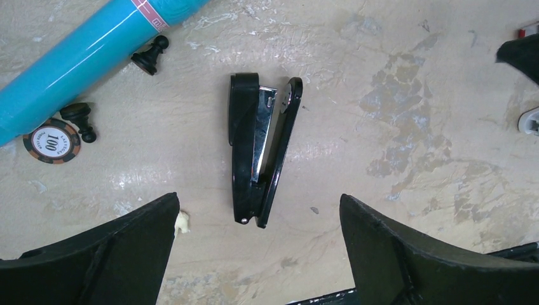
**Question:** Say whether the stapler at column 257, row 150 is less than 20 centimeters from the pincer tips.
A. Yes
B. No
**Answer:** A

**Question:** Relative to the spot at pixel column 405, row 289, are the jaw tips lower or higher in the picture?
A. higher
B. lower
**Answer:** A

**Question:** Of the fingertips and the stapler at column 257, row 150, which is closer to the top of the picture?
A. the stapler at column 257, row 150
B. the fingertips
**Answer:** A

